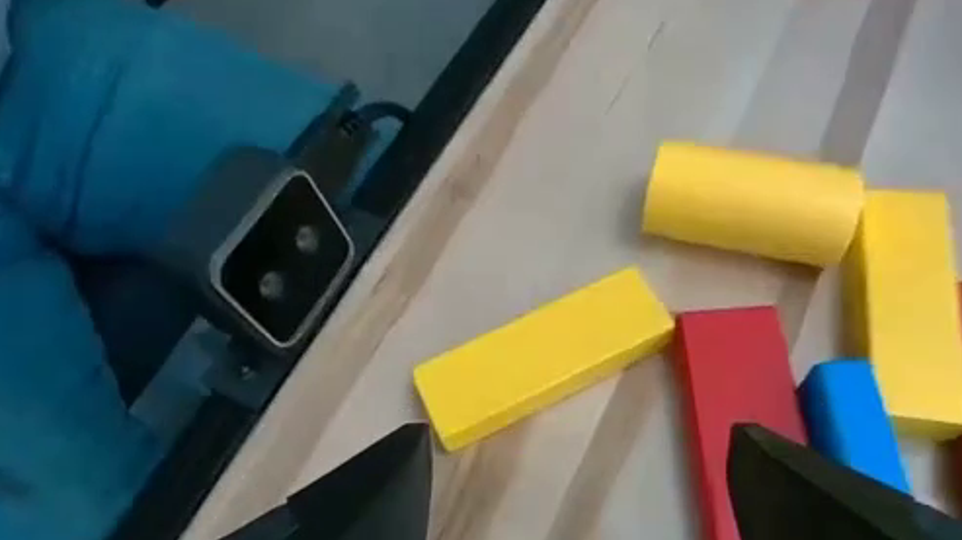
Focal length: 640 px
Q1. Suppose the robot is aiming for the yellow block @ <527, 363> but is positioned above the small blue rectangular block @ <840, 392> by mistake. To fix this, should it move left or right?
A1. left

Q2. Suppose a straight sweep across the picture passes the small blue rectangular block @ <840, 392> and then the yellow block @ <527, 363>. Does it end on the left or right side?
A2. left

